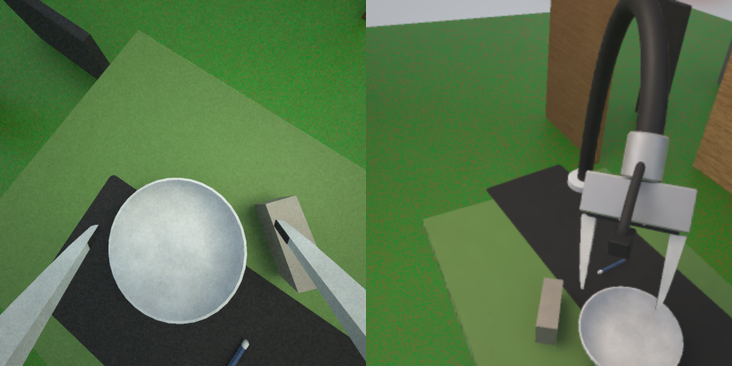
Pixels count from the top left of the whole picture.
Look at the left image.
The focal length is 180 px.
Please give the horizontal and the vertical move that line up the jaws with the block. Aligning the claw with the block in the gripper frame takes 116 mm right and 97 mm down.
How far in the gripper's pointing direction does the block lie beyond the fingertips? Along the tool axis, the block sits beyond the tool tip by 78 mm.
